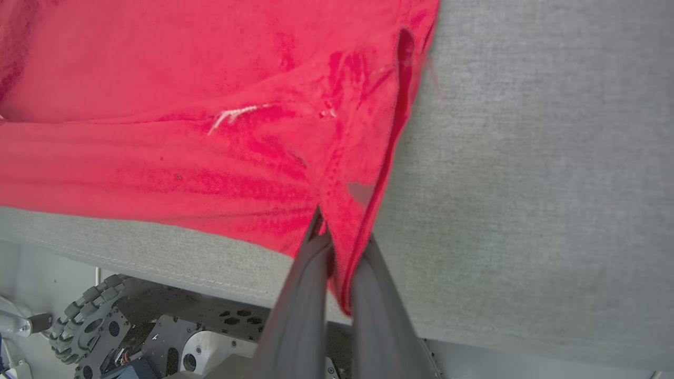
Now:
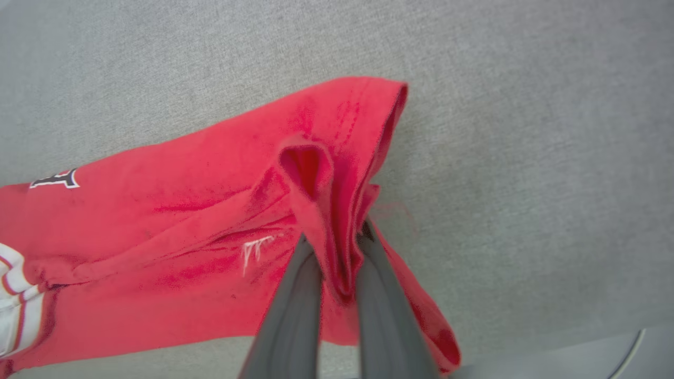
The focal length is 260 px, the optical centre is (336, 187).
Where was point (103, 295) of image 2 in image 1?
[186, 140]
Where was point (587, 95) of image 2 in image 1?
out of view
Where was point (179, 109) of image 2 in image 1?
out of view
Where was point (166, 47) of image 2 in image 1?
out of view
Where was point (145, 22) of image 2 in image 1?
out of view
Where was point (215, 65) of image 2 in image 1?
out of view
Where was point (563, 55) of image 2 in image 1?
out of view
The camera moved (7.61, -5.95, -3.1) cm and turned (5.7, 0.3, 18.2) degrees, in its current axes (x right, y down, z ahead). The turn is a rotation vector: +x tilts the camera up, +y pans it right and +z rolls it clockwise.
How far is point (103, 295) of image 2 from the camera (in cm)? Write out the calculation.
In image 1: (186, 140)
Lens distortion: too large to triangulate
Estimated depth ≈ 17.2 cm
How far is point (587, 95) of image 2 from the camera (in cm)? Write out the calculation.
In image 1: out of view, so can't triangulate
Estimated depth ≈ 12.8 cm
